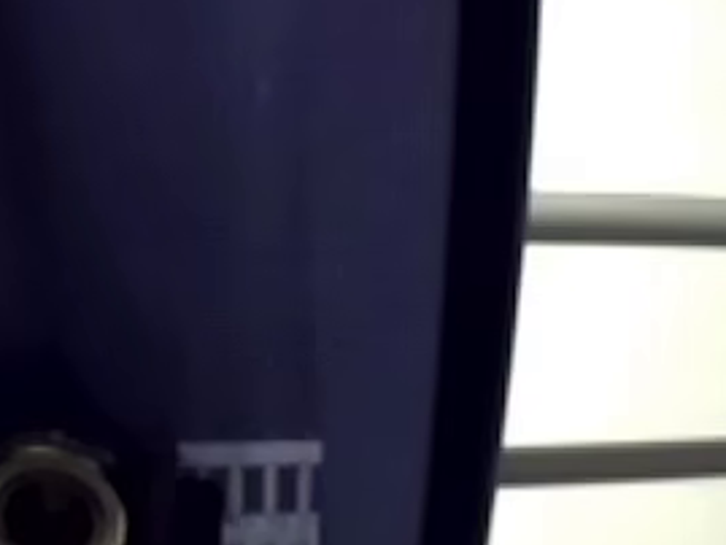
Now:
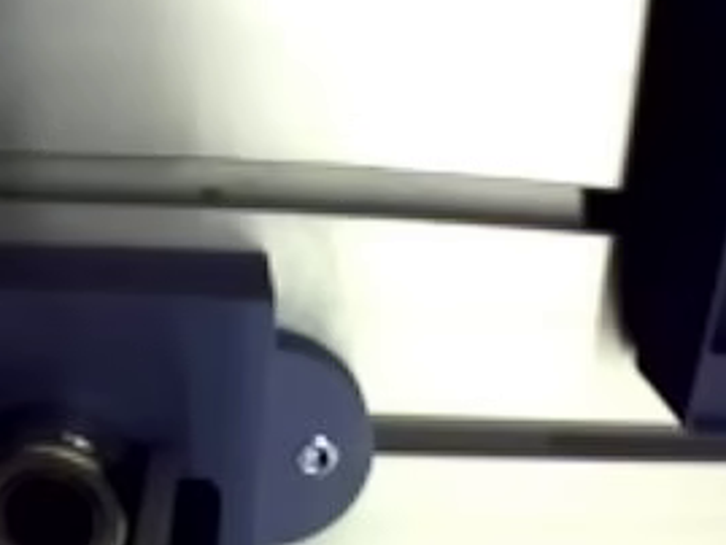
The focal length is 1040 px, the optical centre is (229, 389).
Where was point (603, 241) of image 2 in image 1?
out of view
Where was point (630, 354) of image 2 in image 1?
out of view
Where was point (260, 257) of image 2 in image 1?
out of view
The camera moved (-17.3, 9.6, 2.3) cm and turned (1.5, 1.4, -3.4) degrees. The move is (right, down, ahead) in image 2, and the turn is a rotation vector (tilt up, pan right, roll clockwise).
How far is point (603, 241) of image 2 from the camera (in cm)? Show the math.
Match in image 1: out of view, so can't triangulate
Estimated depth ≈ 19.0 cm
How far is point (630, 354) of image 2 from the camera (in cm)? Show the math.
Match in image 1: out of view, so can't triangulate
Estimated depth ≈ 20.0 cm
